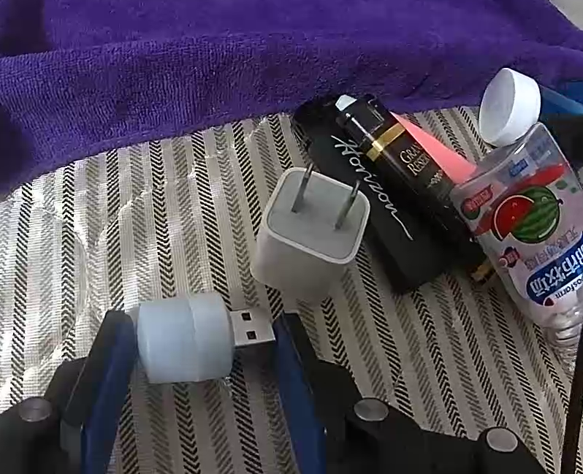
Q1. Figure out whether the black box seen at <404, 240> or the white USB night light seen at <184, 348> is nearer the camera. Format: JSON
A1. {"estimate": "white USB night light"}

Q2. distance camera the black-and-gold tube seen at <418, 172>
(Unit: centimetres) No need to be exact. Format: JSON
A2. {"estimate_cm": 15}

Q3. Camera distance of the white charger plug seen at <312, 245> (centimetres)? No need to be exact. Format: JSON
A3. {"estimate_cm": 12}

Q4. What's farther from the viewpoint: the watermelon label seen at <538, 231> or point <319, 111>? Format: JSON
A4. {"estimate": "point <319, 111>"}

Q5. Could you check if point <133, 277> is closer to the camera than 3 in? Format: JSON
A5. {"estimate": false}

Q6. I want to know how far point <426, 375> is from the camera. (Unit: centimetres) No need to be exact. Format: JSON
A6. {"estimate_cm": 13}

